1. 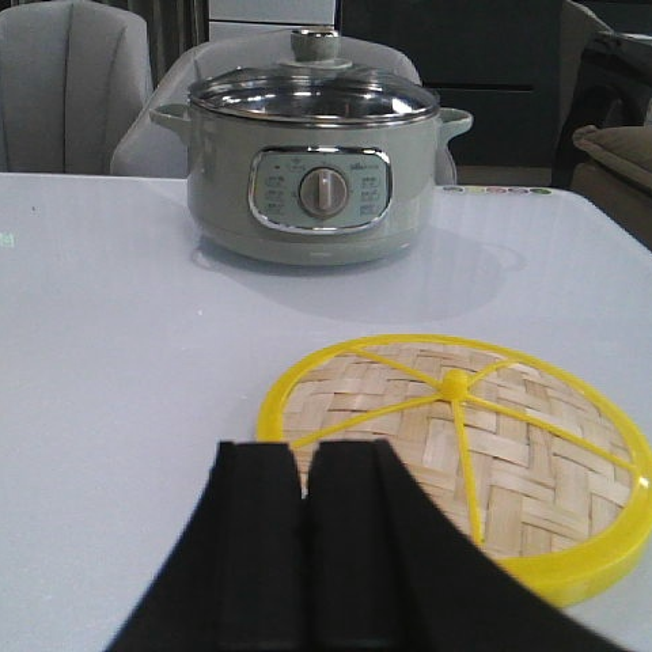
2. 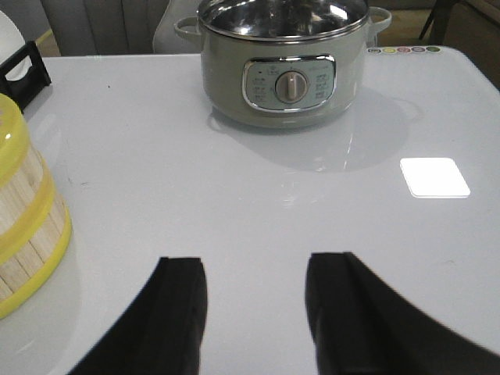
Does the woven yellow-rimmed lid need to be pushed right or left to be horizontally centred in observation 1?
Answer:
left
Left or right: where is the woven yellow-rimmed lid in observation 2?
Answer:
left
